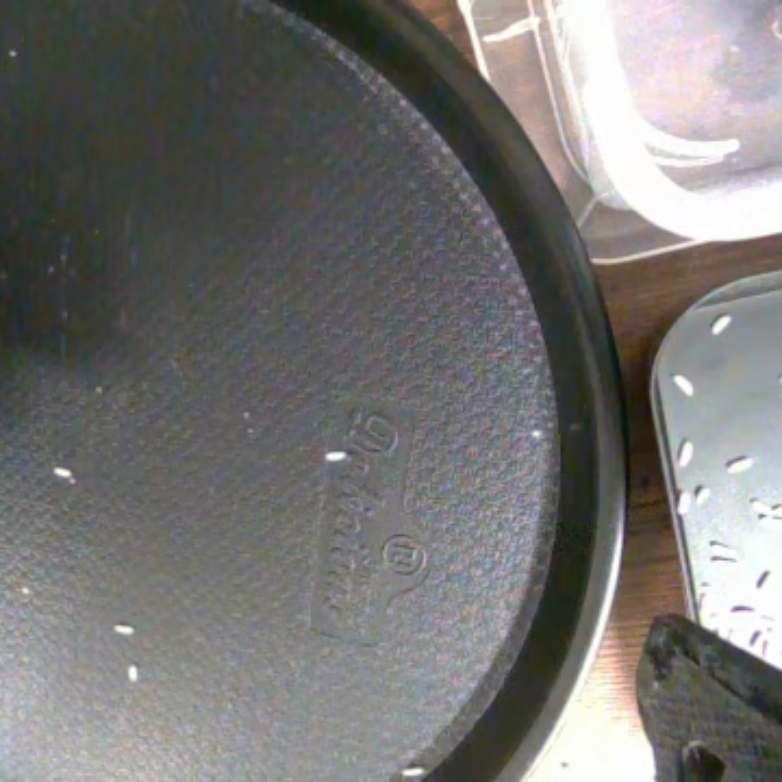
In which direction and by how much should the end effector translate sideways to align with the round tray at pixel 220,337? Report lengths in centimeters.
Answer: left: 3
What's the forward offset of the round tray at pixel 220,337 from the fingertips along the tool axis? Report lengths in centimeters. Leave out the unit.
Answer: 15
